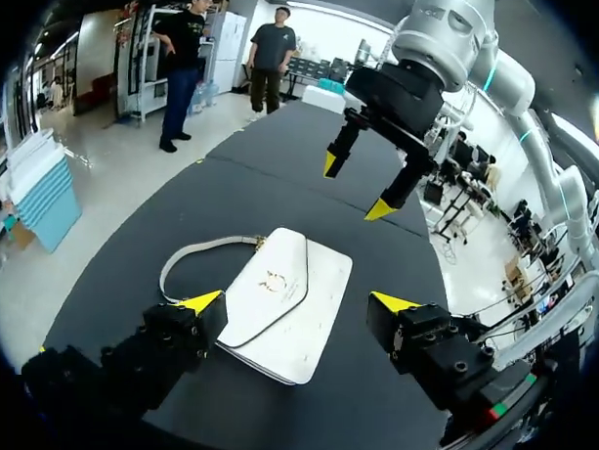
quick check: point <310, 153> or point <453, 118> closer to cam?
point <310, 153>
Of the two, point <427, 194> and point <300, 297>, which is closest to the camera?
point <300, 297>
Tell me by how much point <449, 247> is farther from the camera than point <185, 281>.
1.85 m
